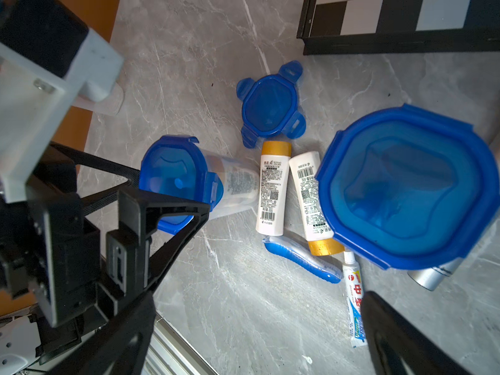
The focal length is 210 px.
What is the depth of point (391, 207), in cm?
11.9
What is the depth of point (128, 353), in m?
0.081
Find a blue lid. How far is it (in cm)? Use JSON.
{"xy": [408, 176], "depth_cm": 11.6}
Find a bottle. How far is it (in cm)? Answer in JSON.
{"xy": [275, 150], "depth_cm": 28.2}
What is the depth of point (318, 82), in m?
0.283
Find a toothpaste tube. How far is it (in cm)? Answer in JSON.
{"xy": [354, 289], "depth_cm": 24.2}
